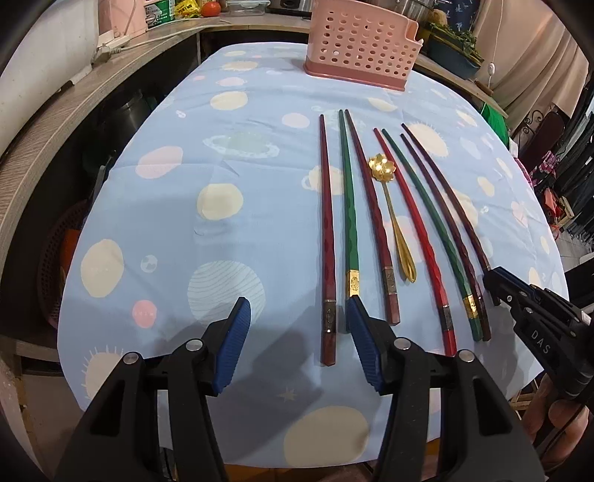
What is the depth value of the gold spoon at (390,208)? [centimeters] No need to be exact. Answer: 18
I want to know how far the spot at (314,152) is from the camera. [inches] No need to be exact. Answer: 8
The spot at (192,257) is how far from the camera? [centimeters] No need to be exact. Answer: 14
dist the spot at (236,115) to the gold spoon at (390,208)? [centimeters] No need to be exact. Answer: 18
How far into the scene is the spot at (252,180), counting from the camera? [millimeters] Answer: 173
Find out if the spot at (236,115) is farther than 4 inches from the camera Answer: yep
